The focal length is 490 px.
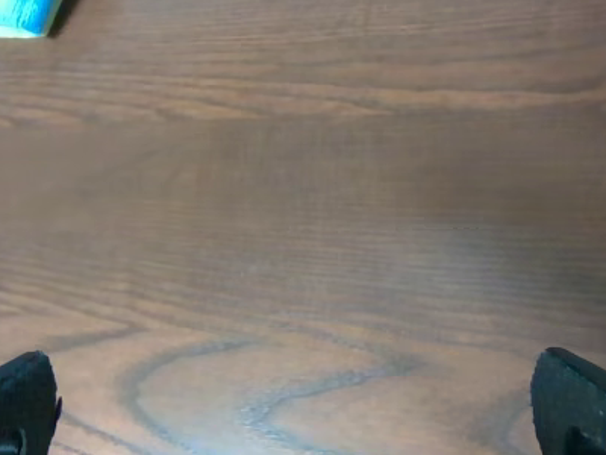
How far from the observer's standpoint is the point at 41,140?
45.4 centimetres

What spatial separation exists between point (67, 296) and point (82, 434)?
0.105 metres

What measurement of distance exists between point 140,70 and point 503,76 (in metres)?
0.320

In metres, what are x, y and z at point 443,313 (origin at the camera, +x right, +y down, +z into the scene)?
(0.086, 0.053, 0.310)

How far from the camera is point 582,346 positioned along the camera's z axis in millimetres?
284

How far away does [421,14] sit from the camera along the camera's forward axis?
398 mm

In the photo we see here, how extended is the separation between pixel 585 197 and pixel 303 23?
0.870 feet

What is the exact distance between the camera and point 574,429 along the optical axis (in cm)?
8.0

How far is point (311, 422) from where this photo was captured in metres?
0.304

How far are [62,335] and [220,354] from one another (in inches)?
5.20

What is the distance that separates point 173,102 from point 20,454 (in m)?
0.382

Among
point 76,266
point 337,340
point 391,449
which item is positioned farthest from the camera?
point 76,266

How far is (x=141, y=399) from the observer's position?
336mm

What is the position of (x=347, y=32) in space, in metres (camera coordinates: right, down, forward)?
(0.038, -0.165, 0.412)

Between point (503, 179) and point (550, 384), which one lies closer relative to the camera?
point (550, 384)

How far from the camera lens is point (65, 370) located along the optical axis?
359 millimetres

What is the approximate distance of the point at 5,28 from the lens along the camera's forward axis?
513 mm

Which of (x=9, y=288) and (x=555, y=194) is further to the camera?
(x=9, y=288)

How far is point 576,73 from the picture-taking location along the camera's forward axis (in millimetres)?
346

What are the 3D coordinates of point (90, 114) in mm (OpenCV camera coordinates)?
(-201, -107, 452)

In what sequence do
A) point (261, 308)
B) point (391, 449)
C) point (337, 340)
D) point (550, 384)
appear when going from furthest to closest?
point (261, 308), point (337, 340), point (391, 449), point (550, 384)

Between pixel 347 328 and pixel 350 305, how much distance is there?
0.59 inches

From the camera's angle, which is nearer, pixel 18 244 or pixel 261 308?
pixel 261 308
